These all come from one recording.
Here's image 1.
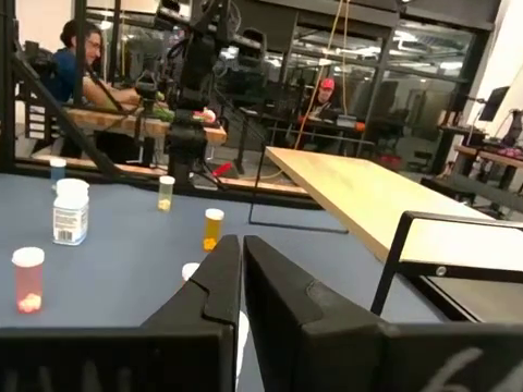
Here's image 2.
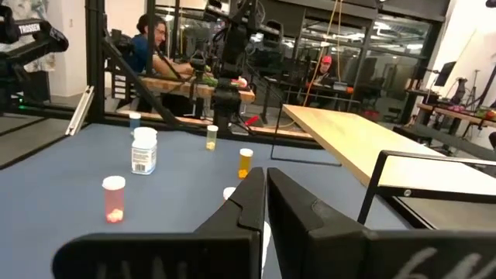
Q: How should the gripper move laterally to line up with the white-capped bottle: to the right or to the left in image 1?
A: left
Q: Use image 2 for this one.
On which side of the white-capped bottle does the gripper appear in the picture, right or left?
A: right
